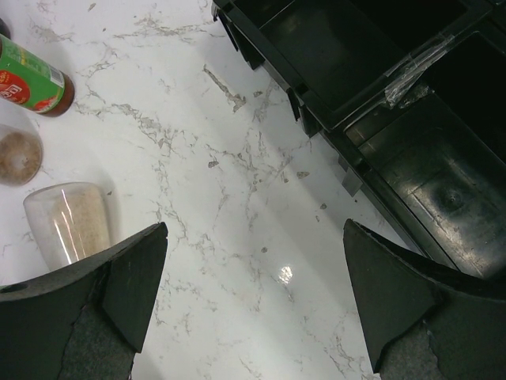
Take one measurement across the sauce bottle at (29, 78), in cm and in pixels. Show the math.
Physical span ≈ 5.0 cm
Endpoints: (15, 102), (42, 59)
Span in pixels = √((42 − 15)² + (102 − 59)²) = 51 px
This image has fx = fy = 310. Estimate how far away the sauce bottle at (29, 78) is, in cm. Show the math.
Depth = focal length × physical span / span in pixels = 310 × 5.0 / 51 = 30.4 cm
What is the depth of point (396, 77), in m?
0.18
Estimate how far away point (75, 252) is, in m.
0.27
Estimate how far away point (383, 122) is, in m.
0.27
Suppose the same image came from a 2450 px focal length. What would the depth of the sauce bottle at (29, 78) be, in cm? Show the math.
Depth = focal length × physical span / span in pixels = 2450 × 5.0 / 51 = 240.2 cm
